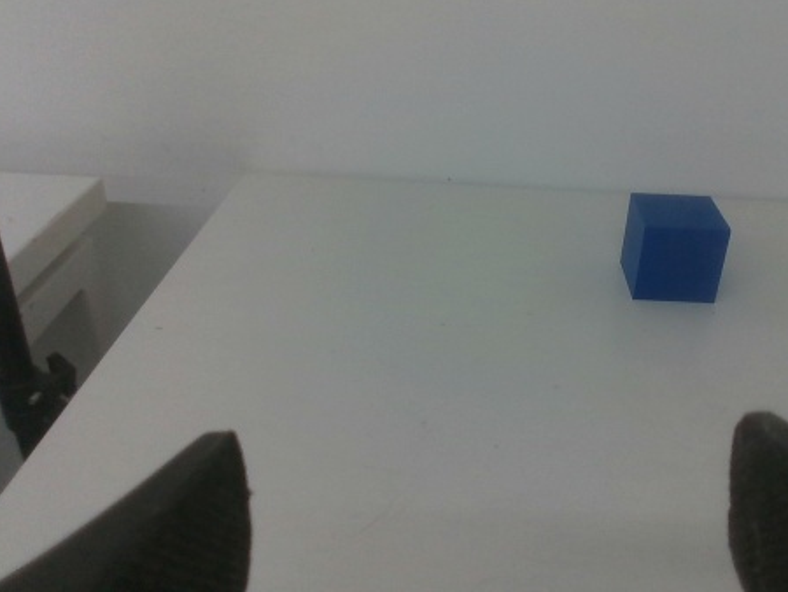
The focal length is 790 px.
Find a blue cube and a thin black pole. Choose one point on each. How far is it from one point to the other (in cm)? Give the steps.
Blue cube: at (675, 239), depth ≈ 46.5 cm
Thin black pole: at (34, 391), depth ≈ 48.1 cm
Offset across the image ≈ 39.4 cm
Depth offset = 48.1 - 46.5 = 1.6 cm
Distance = sqrt(offset across the image^2 + depth offset^2) = sqrt(39.4^2 + 1.6^2) = 39.4 cm
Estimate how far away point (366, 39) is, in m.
0.592
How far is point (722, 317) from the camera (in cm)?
47.6
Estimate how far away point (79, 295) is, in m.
0.632
